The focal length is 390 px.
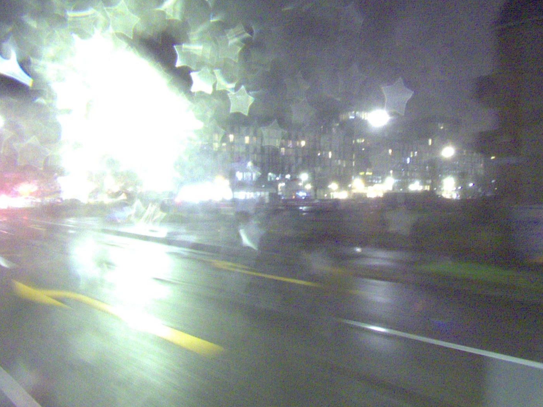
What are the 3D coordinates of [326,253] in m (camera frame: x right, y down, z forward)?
(1.78, 1.58, 12.68)

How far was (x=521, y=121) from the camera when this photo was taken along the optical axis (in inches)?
712

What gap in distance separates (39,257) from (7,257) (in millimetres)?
915

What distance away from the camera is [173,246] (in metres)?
11.8

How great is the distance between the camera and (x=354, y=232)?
484 inches

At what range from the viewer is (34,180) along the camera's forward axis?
3551 cm

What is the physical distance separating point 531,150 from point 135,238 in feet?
57.4

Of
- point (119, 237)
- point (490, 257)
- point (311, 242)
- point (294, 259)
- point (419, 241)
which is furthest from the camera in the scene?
point (119, 237)

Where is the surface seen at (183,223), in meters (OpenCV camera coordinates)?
(-5.09, 1.11, 22.48)

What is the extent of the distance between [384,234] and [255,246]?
382 centimetres

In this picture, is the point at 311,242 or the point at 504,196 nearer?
the point at 311,242

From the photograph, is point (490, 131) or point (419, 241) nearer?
point (419, 241)

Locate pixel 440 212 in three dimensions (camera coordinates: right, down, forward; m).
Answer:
(12.62, 0.65, 29.20)

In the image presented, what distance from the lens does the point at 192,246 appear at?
36.9 feet

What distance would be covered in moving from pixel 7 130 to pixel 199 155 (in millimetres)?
31695

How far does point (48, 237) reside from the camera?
50.6ft

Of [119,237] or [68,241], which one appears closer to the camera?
[68,241]

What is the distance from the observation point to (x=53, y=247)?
38.4 ft

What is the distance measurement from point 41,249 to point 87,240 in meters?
2.60

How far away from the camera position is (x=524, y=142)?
18.0m

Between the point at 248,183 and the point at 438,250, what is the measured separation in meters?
67.8

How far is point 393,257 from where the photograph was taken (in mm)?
11103

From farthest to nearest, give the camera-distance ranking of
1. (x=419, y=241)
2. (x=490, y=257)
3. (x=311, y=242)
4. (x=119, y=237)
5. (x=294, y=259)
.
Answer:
1. (x=119, y=237)
2. (x=294, y=259)
3. (x=311, y=242)
4. (x=419, y=241)
5. (x=490, y=257)
